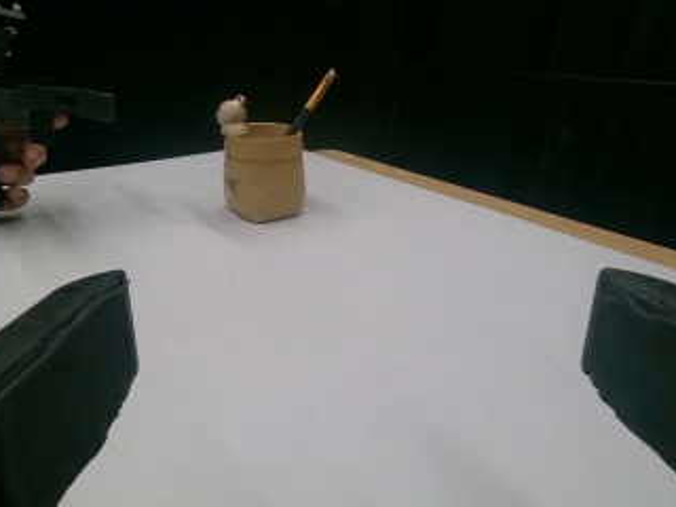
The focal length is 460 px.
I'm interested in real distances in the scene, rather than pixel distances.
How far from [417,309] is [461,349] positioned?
44 mm

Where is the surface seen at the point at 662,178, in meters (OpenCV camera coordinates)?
(1.219, -0.282, 1.777)

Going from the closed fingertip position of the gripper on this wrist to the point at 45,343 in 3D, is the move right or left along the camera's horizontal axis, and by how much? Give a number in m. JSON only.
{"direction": "left", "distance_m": 0.044}

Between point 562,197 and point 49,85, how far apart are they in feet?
6.12

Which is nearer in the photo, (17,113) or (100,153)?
(17,113)

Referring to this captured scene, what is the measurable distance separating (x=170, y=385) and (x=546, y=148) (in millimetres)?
1726

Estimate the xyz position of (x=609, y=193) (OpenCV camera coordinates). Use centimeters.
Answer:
(108.9, -24.2, 189.0)

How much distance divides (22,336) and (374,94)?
1.17 meters

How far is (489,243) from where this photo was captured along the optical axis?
0.39 meters

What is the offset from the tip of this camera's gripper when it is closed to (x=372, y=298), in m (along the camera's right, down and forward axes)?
(0.019, 0.023, 0.191)

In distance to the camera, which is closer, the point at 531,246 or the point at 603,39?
the point at 531,246

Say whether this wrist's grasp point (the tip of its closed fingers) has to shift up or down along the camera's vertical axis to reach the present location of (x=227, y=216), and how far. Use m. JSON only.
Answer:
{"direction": "up", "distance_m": 0.041}

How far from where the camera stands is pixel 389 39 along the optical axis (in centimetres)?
112.2

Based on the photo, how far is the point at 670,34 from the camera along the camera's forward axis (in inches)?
57.05

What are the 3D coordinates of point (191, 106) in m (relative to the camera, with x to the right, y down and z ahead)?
(-0.265, -0.265, 0.814)

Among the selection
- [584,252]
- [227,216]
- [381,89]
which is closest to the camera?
[584,252]

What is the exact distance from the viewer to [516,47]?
146.3cm

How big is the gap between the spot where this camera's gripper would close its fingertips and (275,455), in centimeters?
11.0

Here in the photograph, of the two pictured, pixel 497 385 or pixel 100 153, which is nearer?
pixel 497 385

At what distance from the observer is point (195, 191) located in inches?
19.33

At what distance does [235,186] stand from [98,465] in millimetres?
275

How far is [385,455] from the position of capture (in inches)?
7.48

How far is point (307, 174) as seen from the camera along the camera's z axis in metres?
0.56

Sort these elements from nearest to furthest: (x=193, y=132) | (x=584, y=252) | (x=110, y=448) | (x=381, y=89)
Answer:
(x=110, y=448)
(x=584, y=252)
(x=193, y=132)
(x=381, y=89)

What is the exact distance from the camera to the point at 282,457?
18.6cm

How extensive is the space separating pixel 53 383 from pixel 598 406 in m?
0.23

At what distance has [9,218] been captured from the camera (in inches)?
15.81
